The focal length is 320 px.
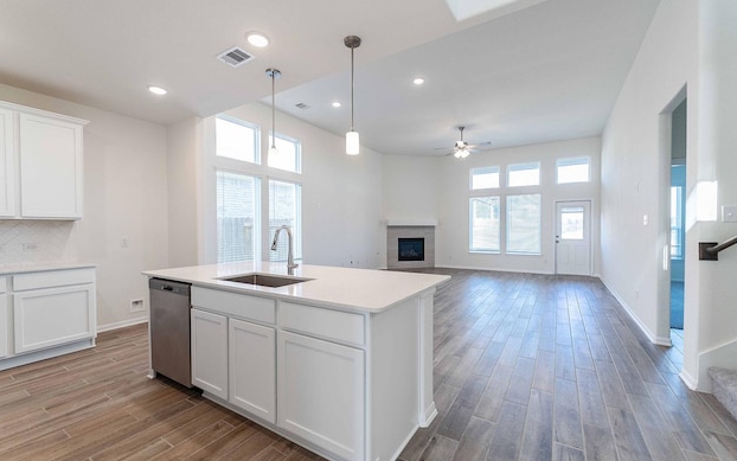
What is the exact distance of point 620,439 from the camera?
1825 millimetres

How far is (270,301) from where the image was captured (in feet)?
6.13

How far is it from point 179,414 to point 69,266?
88.9 inches

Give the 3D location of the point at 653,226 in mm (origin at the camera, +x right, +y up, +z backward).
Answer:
(3024, 38, -3342)

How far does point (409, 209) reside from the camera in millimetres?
9417

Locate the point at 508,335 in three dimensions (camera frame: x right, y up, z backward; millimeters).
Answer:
(1597, -1197, -3572)

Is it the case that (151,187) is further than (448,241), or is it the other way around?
(448,241)

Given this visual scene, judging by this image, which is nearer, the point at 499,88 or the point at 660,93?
the point at 660,93

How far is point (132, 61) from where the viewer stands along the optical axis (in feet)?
9.18

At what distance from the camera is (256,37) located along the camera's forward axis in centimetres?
246

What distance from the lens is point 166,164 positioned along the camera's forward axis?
179 inches

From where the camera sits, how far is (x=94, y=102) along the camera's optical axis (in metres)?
3.69

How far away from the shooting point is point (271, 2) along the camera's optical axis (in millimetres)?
2099

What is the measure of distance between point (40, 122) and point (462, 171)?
8.44m

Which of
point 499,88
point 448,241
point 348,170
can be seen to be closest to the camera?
point 499,88

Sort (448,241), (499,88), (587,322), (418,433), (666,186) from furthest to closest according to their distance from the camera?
(448,241) → (499,88) → (587,322) → (666,186) → (418,433)

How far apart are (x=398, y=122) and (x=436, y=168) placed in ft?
11.2

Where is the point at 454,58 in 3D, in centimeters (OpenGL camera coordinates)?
(106, 210, -387)

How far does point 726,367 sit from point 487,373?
1.63 metres

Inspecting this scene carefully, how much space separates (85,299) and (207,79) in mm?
2653

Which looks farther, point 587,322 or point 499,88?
point 499,88

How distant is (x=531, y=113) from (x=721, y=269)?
435 cm

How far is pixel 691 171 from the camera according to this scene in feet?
8.06
